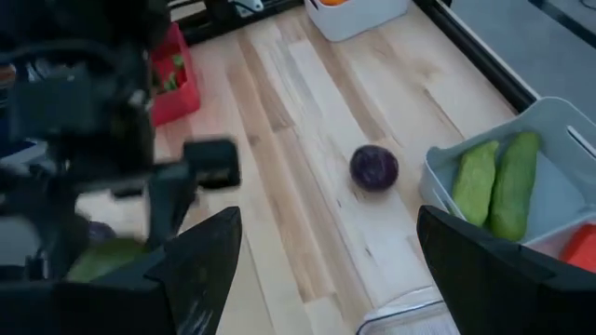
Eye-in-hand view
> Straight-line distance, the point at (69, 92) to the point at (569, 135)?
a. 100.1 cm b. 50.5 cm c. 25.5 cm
b
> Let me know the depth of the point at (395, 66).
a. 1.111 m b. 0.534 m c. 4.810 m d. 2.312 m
b
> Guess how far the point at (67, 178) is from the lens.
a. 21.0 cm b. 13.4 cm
a
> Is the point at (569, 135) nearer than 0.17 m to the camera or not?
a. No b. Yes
a
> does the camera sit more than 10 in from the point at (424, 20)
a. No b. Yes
b
